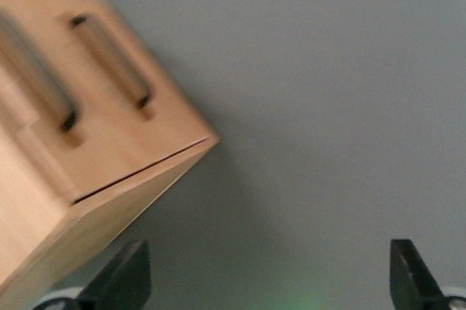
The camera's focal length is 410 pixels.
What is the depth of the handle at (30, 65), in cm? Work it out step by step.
Physical size ≈ 2.7 cm
Endpoints: (21, 73), (41, 57)
Size in the image = √((41 − 21)² + (73 − 57)²) = 26 px
Distance = focal length × physical size / size in the image = 410 × 2.7 / 26 = 42.6 cm
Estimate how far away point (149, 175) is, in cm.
52.2
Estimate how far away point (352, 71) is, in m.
0.632
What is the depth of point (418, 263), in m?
0.120
